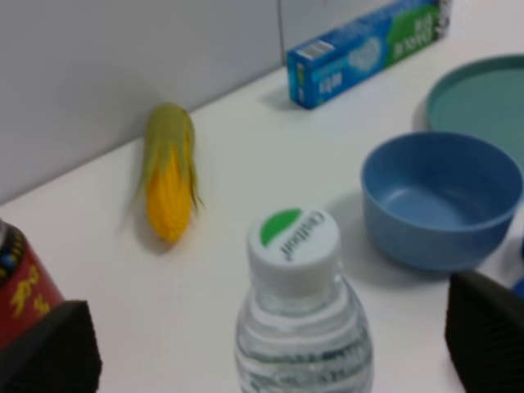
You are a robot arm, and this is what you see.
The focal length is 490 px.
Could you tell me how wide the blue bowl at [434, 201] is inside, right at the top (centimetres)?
Roughly 10.2 cm.

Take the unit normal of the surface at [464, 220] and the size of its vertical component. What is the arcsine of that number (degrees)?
Roughly 80 degrees.

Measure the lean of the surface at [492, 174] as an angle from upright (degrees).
Roughly 14 degrees.

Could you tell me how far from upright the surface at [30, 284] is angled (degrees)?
Roughly 1 degree.

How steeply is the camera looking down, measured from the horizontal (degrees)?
Roughly 41 degrees.

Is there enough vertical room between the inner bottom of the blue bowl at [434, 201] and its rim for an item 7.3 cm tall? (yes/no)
No.

